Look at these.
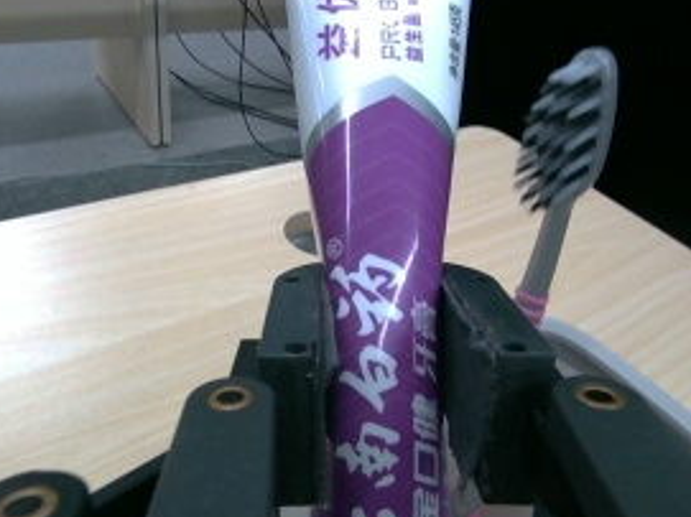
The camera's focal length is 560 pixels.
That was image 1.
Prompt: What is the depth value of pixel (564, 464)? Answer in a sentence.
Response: I'd estimate 0.064 m.

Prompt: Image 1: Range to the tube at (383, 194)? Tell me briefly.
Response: 0.095 m, roughly.

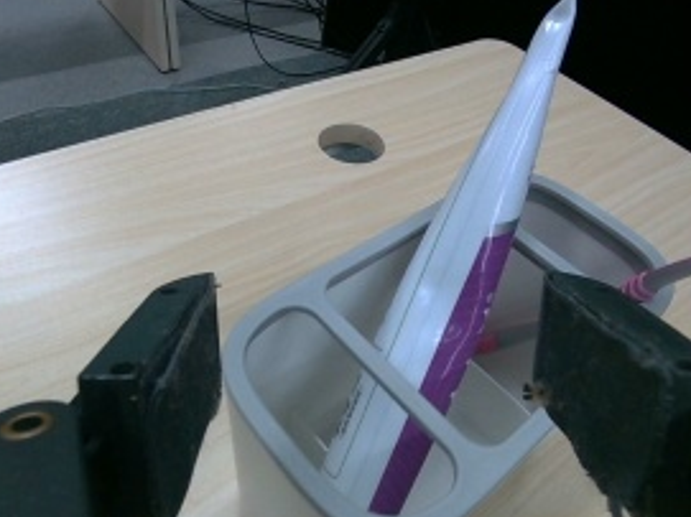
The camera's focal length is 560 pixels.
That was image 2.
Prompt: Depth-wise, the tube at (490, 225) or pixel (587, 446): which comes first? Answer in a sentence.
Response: Pixel (587, 446) is nearer the lens.

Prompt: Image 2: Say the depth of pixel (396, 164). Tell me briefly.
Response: 0.403 m.

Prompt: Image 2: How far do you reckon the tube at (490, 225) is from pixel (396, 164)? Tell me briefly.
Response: 0.241 m

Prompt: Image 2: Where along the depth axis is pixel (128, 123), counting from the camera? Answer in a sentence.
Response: I'd estimate 1.413 m.

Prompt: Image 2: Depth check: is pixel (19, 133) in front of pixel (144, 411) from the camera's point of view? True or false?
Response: false

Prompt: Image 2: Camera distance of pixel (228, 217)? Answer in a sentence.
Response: Pixel (228, 217) sits about 0.343 m away.

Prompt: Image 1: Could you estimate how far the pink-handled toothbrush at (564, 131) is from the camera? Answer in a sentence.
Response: That's 0.110 m.

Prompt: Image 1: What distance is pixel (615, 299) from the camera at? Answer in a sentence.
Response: Its depth is about 0.356 m.

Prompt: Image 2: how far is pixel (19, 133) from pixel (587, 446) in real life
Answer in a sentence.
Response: They're about 1.527 m apart.

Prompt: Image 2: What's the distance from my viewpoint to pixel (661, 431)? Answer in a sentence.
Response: That's 0.069 m.

